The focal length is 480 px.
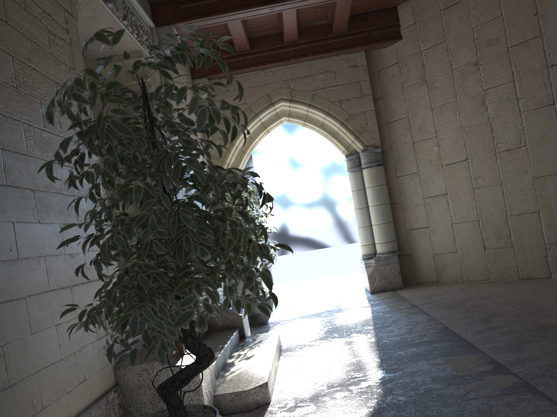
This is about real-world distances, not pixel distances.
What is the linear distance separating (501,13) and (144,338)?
5.03 m

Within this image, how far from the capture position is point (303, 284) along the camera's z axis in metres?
8.24

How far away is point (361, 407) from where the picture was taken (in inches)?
91.3

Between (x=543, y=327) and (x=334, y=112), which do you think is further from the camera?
(x=334, y=112)

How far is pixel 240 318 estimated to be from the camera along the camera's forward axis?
3.90 metres

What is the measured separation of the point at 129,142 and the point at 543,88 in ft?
14.8

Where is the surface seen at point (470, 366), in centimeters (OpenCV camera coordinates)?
(105, 74, 263)

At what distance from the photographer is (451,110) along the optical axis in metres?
5.38

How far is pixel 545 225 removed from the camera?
4.81 meters

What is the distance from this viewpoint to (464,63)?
5213 millimetres

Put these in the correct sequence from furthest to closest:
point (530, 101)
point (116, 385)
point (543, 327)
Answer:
point (530, 101), point (543, 327), point (116, 385)

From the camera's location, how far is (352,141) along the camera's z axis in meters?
5.95

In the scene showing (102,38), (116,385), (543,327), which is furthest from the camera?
(543,327)

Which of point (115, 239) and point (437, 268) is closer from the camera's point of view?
point (115, 239)

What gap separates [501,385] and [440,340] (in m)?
0.97

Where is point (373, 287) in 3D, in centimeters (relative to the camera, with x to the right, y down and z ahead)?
(116, 69, 583)

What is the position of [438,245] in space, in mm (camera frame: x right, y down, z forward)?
(1886, 175, 5693)

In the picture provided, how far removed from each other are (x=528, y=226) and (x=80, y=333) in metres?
4.47

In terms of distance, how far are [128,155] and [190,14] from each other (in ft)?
10.4

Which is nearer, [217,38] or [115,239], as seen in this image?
[115,239]

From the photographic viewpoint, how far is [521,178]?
16.2 ft

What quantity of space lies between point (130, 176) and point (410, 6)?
5.08 meters

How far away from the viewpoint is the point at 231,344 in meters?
3.46
